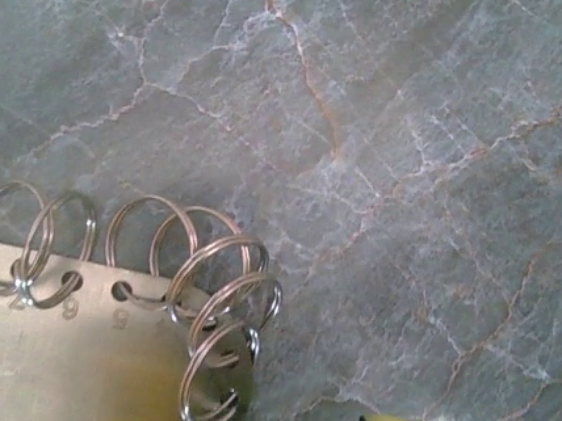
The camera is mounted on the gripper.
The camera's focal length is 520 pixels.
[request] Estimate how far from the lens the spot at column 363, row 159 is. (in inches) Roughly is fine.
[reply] 5 in.
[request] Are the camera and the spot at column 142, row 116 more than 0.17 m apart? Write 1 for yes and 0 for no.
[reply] 0
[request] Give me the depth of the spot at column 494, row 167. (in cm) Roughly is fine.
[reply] 12 cm.
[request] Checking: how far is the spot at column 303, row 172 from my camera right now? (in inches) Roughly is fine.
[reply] 4 in.
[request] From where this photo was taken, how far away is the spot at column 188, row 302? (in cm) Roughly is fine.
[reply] 11 cm.
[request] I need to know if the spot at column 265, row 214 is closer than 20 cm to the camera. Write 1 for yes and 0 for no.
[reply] 1
